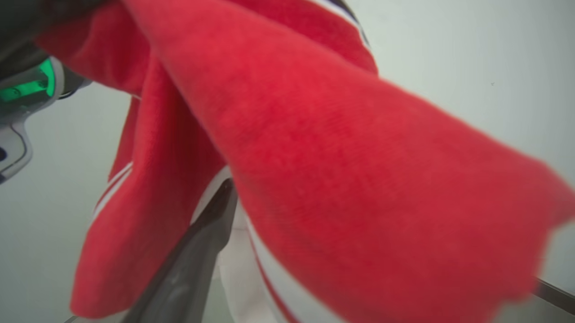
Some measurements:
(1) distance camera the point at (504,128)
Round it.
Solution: Approx. 0.36 m.
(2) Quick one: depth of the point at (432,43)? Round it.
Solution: Approx. 0.38 m.
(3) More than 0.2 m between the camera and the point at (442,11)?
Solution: Yes.
